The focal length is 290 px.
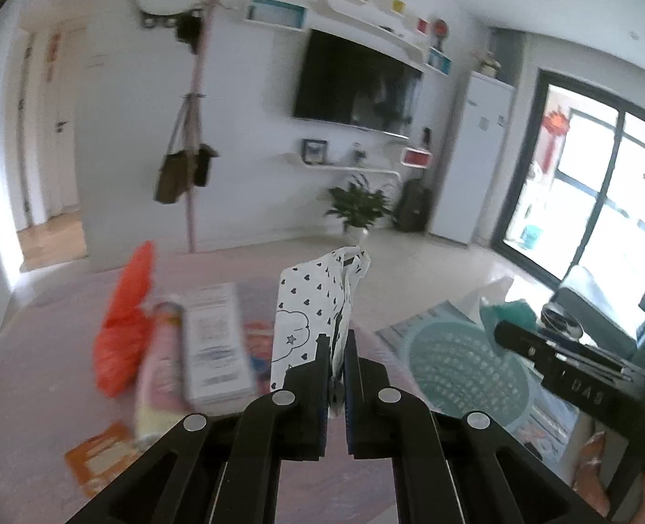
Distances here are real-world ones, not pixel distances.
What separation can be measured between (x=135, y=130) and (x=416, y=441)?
1.74 meters

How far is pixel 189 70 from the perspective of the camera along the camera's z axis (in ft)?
3.85

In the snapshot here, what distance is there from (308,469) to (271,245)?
6.183 feet

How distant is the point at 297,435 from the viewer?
67mm

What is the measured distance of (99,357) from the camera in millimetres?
183

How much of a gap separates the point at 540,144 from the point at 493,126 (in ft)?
3.60

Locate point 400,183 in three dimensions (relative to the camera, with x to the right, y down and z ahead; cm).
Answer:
(70.7, -72.1, 246.4)

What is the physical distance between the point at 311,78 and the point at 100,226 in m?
1.58

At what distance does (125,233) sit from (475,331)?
1.81 metres

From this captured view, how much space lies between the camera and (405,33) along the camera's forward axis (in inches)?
65.03

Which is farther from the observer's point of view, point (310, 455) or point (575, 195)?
point (575, 195)

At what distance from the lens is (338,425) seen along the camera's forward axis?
8.99 inches

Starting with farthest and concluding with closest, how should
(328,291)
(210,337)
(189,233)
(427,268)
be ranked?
(427,268) → (189,233) → (210,337) → (328,291)

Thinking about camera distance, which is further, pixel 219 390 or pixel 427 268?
pixel 427 268

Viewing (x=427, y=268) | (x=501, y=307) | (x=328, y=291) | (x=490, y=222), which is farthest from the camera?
(x=490, y=222)

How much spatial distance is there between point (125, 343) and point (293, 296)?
179mm

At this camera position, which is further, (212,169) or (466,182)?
(466,182)

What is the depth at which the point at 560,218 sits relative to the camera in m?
2.42

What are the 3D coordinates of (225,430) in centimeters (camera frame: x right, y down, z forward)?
(-3.0, 4.9, 7.0)

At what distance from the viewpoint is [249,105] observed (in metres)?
1.48

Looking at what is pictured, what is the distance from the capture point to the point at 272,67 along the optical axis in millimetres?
1410

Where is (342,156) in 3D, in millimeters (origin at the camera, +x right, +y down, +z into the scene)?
(143, -787, 2024)

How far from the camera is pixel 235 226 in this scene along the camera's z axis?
1856 millimetres
